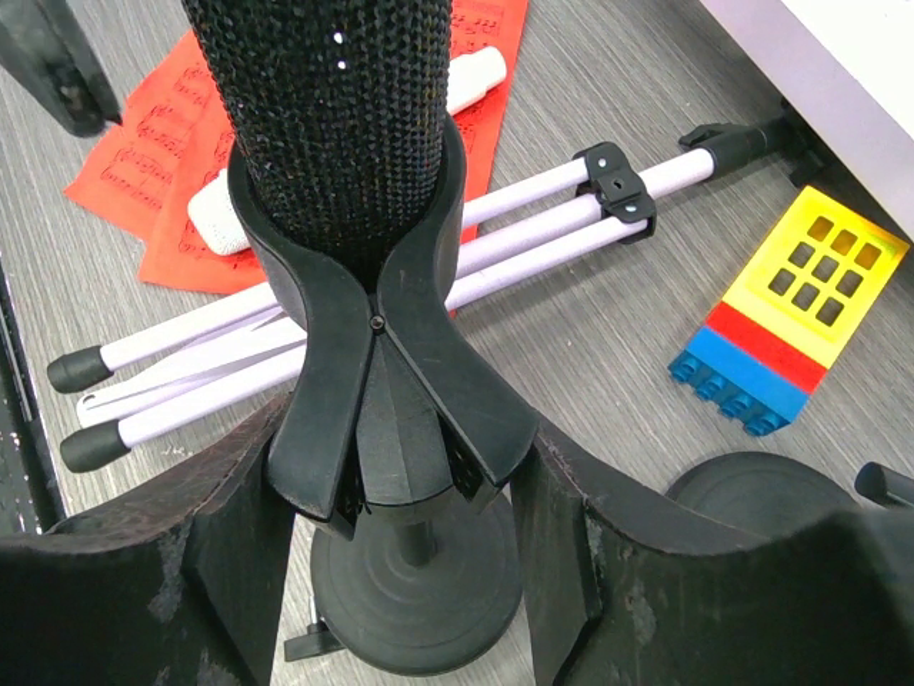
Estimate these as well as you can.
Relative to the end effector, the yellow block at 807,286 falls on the right.
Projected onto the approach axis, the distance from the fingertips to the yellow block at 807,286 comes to 15.8 centimetres.
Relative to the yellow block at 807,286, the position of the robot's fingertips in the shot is lower.
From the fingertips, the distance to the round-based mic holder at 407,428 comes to 3.6 centimetres.
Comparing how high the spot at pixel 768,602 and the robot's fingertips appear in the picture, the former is lower.
